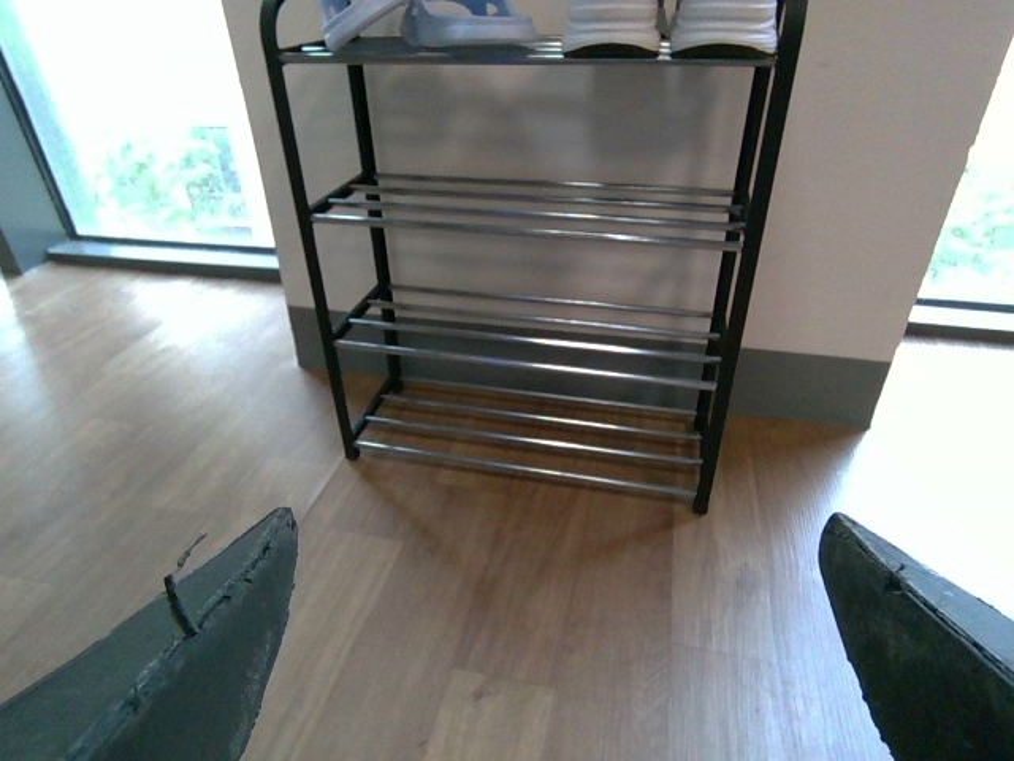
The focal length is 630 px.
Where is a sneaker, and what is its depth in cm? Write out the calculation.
Pixel: (745, 32)
Edge pixels: (674, 26), (775, 26)
Apparent span = 775 − 674 = 101 px
True span ≈ 8.3 cm
Distance = focal length × true span / apparent span = 630 × 8.3 / 101 = 51.8 cm
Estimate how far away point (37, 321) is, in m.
1.359
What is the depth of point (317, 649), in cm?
69.7
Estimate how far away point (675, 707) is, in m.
0.619
